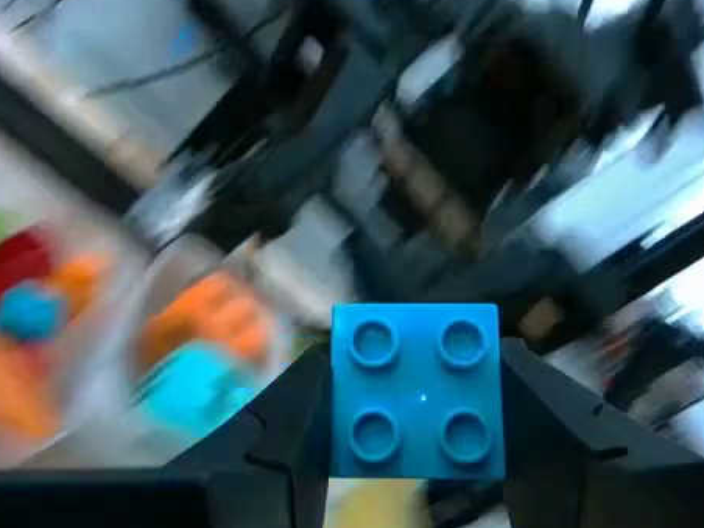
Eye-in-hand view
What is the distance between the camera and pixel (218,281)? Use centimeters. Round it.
around 46 centimeters
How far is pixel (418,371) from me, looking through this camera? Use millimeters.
around 92 millimeters
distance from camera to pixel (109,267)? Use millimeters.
around 480 millimeters
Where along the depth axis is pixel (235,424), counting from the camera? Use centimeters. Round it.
around 7 centimeters
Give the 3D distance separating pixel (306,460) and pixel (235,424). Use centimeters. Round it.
around 1 centimeter
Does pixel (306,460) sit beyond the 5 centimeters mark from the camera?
yes
